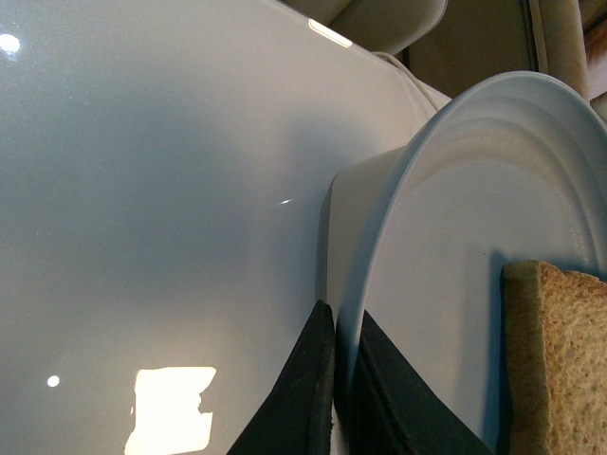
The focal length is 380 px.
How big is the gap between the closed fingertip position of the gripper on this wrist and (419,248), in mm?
42

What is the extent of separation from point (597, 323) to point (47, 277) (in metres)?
0.35

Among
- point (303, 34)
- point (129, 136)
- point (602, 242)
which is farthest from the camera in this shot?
point (303, 34)

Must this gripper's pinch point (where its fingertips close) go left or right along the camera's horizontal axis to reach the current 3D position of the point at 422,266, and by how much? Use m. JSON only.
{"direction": "right", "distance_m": 0.031}

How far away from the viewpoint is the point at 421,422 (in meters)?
0.06

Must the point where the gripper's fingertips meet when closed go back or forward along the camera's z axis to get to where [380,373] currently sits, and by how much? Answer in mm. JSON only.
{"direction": "back", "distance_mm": 29}

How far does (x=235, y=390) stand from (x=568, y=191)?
31.5 cm

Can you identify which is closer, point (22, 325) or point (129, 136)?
point (22, 325)

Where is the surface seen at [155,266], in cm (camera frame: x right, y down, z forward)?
(-13.4, 3.1, 34.2)

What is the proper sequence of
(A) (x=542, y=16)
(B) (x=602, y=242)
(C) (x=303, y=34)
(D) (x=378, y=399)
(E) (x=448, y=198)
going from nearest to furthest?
(D) (x=378, y=399), (E) (x=448, y=198), (B) (x=602, y=242), (C) (x=303, y=34), (A) (x=542, y=16)

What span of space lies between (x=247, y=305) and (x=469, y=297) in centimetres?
27.5

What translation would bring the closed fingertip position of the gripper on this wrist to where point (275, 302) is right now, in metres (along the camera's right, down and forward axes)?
(-0.038, 0.053, 0.300)

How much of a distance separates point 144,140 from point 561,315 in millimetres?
350

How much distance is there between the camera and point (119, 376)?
0.31 m

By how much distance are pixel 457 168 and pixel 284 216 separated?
0.30 m

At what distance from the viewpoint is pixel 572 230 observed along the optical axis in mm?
184

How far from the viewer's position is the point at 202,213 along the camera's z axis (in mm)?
376

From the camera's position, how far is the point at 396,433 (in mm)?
61

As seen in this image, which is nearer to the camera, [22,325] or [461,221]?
[461,221]

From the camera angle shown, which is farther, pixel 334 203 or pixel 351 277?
pixel 334 203

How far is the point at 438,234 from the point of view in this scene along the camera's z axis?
133 millimetres

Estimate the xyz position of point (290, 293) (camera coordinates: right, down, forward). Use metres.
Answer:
(-0.014, 0.066, 0.413)

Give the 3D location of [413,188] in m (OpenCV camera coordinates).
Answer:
(0.036, -0.015, 0.125)

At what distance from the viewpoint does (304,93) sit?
0.48 meters

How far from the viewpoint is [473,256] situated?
0.474 ft

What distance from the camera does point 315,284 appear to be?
17.04 inches

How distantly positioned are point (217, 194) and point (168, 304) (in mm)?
119
